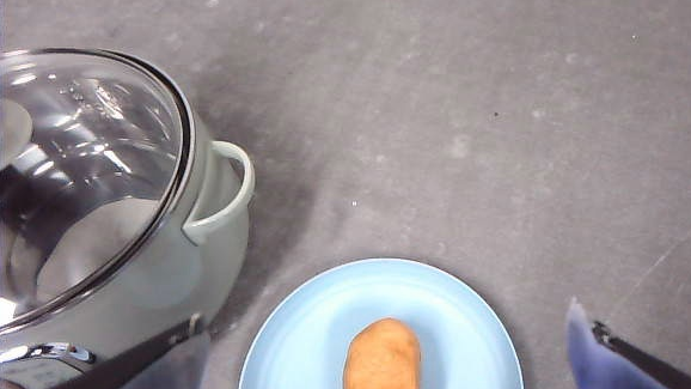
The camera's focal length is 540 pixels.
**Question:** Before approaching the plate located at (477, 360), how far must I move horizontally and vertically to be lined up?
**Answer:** 65mm to the right / 165mm down

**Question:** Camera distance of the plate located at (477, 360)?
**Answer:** Approximately 398mm

